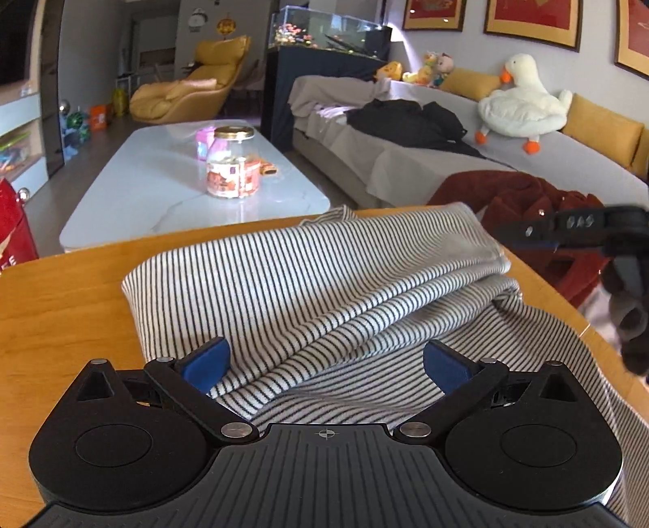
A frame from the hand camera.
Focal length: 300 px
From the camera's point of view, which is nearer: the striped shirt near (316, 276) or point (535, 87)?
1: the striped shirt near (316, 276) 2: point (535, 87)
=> 1
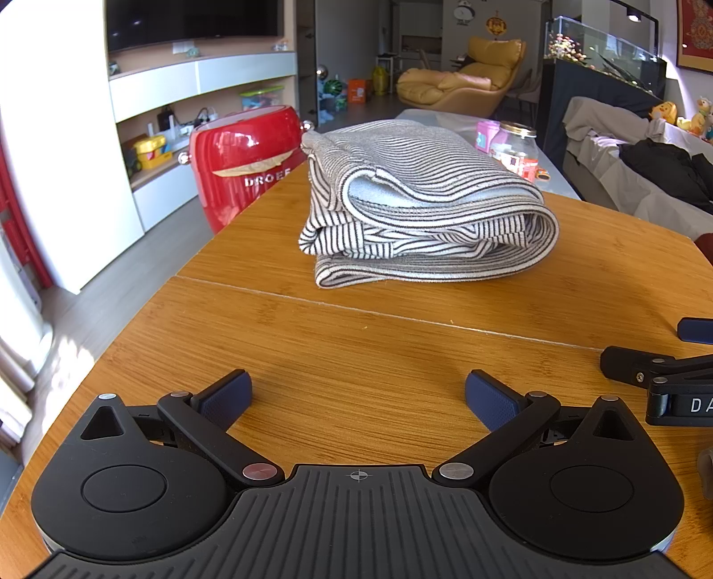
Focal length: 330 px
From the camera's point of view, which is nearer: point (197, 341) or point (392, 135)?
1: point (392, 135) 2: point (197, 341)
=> 2
